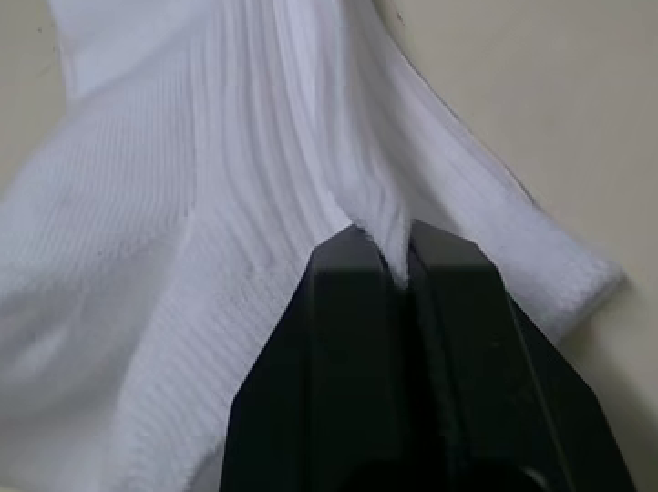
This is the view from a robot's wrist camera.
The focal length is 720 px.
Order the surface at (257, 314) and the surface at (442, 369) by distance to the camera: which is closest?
surface at (442, 369)
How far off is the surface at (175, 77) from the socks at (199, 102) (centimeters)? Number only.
1.1
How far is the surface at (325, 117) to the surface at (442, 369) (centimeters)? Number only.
6.1
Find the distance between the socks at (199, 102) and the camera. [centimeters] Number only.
12.8
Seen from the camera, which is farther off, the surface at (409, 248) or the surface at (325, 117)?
surface at (325, 117)
